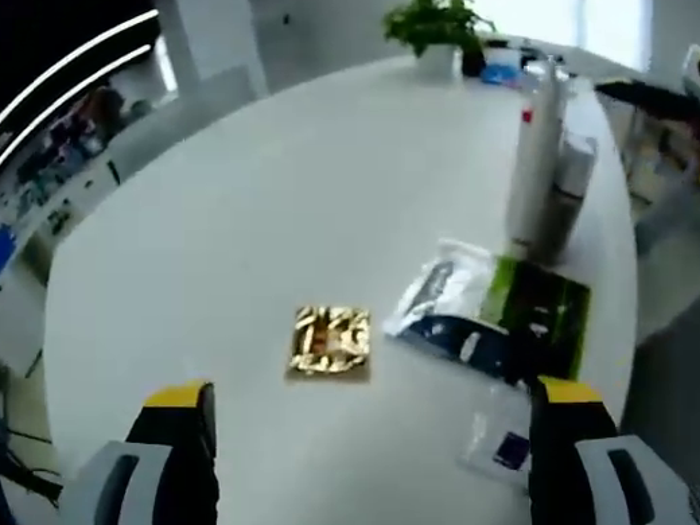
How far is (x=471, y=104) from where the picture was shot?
21.72 inches

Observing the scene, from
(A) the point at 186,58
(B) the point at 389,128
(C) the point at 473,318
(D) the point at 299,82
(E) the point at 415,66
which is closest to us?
(C) the point at 473,318

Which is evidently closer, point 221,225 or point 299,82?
point 221,225

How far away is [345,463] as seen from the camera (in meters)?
0.151

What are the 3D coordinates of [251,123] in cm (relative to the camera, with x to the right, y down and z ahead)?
(-28.2, -39.0, 70.2)

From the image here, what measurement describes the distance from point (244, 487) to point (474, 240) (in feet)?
0.957

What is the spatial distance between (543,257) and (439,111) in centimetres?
44.8

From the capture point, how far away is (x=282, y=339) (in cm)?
22.5

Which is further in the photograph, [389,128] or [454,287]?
[389,128]

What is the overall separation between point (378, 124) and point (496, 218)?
1.097ft

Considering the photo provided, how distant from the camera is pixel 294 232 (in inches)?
12.49

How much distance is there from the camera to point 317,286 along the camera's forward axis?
0.846 ft

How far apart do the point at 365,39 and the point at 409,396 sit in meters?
2.819

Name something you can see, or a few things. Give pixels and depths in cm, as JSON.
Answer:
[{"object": "gold sachet", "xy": [333, 339], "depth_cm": 21.7}]

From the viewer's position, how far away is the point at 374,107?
0.594m

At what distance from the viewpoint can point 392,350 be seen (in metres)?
0.203

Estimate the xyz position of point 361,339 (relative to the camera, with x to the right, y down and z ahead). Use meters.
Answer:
(0.009, 0.059, 0.214)

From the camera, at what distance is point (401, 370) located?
19.1cm
